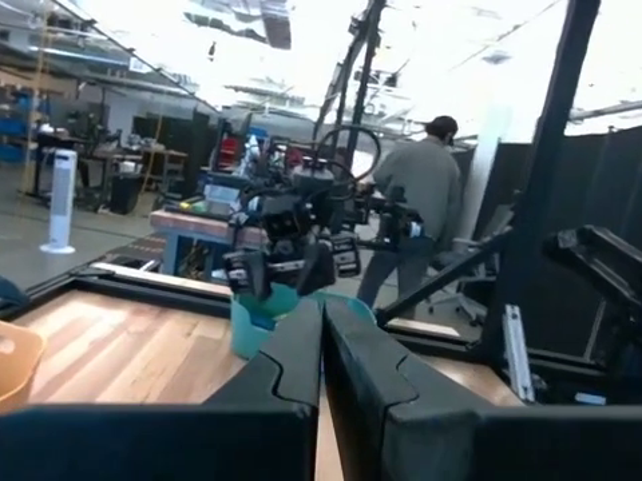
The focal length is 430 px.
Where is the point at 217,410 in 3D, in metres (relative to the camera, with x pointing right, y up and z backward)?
(-0.008, -0.014, -0.034)

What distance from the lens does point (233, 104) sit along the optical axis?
183.53 inches

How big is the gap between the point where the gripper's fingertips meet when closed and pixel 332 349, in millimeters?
22

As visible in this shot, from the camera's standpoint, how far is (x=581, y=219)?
2683 millimetres

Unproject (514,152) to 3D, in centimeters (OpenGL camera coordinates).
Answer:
(157.6, 71.9, -370.1)

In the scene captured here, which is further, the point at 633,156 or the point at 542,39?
the point at 542,39

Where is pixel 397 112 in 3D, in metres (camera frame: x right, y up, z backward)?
(0.757, 1.276, -4.422)

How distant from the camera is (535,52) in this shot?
13.112 ft

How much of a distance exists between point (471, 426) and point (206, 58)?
5.097 metres

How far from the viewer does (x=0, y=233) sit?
3.680m

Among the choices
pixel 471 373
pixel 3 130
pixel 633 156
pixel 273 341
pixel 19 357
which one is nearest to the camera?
pixel 273 341

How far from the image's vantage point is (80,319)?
605mm

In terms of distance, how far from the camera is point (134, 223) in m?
4.874

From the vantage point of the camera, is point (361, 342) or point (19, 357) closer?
point (361, 342)

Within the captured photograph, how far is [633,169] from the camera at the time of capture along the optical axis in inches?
93.90

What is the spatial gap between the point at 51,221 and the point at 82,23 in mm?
2449

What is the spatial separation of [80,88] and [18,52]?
27.97 inches

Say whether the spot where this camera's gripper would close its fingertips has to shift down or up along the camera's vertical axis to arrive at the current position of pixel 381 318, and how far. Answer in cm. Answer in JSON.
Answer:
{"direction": "down", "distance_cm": 11.2}

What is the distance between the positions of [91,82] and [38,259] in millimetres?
2360

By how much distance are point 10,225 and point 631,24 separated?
225.19 inches

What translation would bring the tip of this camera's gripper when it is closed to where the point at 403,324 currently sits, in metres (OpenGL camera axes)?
(0.152, -0.137, -0.719)

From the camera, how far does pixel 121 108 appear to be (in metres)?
4.671

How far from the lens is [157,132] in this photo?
15.517ft

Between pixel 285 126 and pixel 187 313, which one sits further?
pixel 285 126

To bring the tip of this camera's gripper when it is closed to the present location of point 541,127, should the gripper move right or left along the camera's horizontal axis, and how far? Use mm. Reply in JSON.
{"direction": "right", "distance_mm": 337}

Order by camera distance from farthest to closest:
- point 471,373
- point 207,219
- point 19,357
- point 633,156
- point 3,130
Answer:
point 3,130
point 633,156
point 207,219
point 471,373
point 19,357

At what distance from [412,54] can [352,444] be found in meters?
4.637
